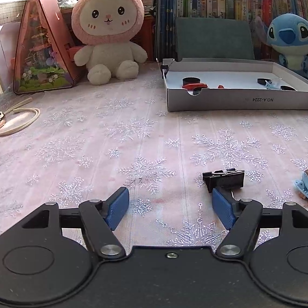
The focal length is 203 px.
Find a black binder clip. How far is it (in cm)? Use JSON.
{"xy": [224, 179], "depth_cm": 16.4}
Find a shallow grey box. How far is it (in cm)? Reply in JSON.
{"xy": [246, 101], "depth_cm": 28.6}
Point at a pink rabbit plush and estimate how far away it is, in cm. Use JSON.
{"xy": [108, 34], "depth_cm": 37.6}
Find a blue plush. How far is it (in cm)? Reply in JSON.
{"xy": [289, 42], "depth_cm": 42.1}
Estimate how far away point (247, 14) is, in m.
0.506
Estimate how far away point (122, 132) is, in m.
0.250
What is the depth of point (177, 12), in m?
0.481
